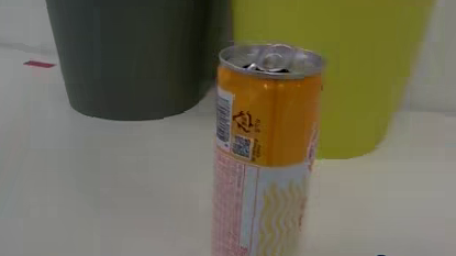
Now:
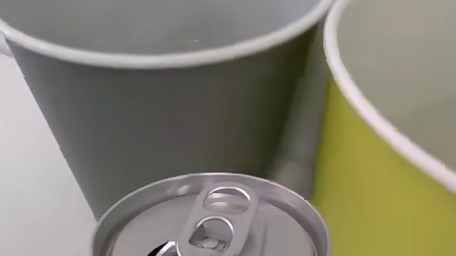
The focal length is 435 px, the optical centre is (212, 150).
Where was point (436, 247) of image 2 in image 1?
out of view
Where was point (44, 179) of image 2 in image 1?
[21, 91]
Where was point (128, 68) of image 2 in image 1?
out of view
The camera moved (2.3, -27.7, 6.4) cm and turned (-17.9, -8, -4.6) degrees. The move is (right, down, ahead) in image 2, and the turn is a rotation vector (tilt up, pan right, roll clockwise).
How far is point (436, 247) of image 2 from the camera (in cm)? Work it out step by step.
Match in image 1: out of view, so can't triangulate
Estimated depth ≈ 16.5 cm
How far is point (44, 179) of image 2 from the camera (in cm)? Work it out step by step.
Match in image 1: (21, 91)
Lens distortion: small
Corrected for the turn = (21, 91) rotated by (17.9, 8, 4.6) degrees = (86, -66)
Disparity in y = -66 − 179 = -245 px
Pixels from centre = -66 − 150 = -216 px
Depth = (focal length × move down − pixels from centre × move ahead) / disparity = (435 × (-27.7) − (-216) × 6.4) / (-245) = (-12049.5 − (-1382.4)) / (-245) = -10667.1 / (-245) = 43.5 cm
